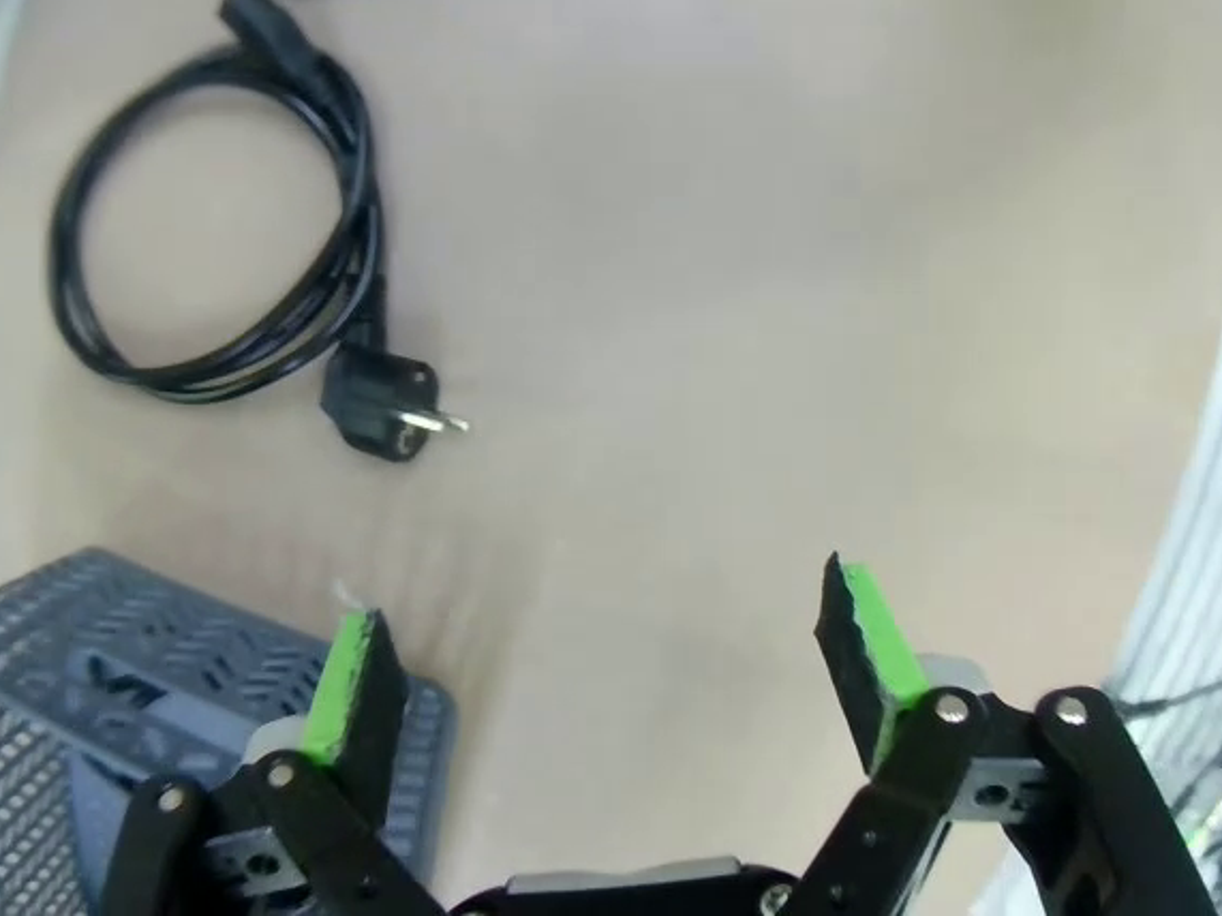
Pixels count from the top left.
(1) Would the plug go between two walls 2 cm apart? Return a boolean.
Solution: False
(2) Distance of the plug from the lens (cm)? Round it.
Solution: The distance from the camera to the plug is 26 cm.
